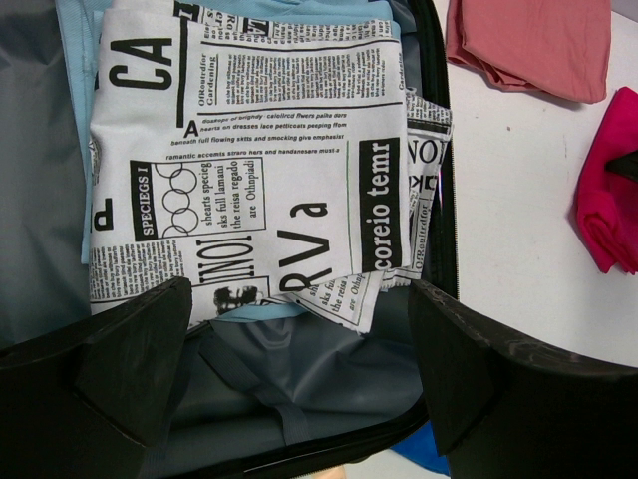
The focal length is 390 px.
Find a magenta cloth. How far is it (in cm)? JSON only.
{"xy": [605, 195], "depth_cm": 53.8}
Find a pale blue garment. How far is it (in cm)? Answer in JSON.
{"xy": [78, 22], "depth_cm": 28.1}
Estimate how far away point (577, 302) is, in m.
0.563
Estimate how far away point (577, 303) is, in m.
0.563
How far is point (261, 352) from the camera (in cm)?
36.5
